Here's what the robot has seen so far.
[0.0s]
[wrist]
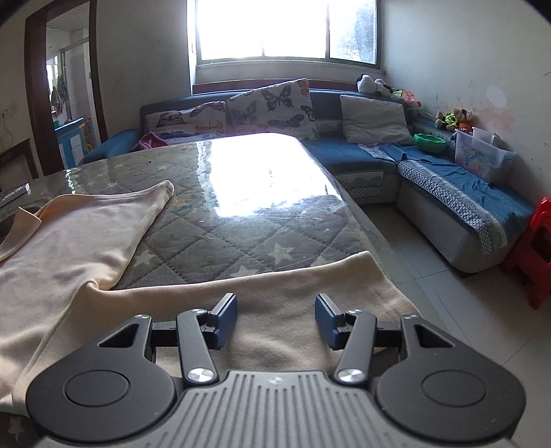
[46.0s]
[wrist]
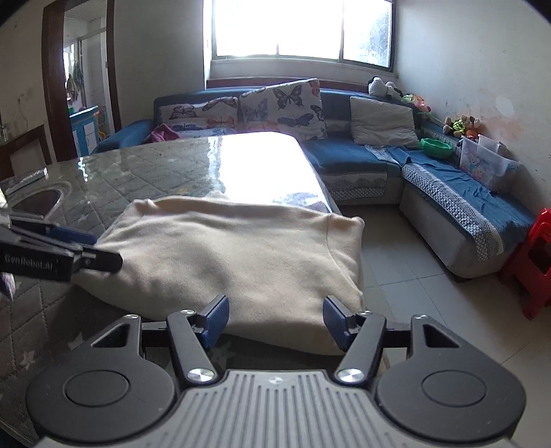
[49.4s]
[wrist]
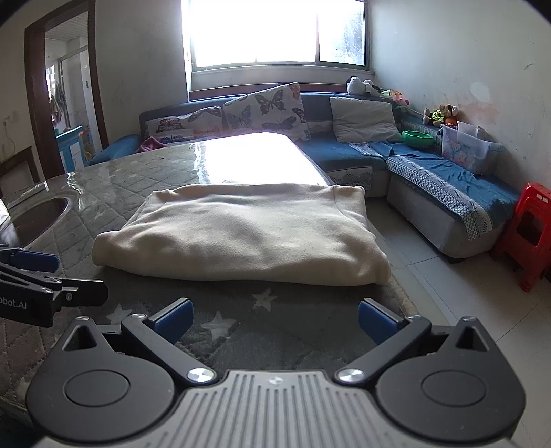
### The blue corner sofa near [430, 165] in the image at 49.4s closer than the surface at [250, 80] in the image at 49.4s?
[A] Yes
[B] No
A

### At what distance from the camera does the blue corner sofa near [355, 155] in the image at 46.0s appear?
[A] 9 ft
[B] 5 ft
B

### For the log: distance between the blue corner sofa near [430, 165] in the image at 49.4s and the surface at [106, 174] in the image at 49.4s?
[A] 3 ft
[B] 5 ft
B

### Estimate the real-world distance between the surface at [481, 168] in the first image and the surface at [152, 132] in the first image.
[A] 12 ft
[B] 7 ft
B

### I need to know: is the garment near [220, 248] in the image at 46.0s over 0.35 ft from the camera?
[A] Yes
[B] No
A

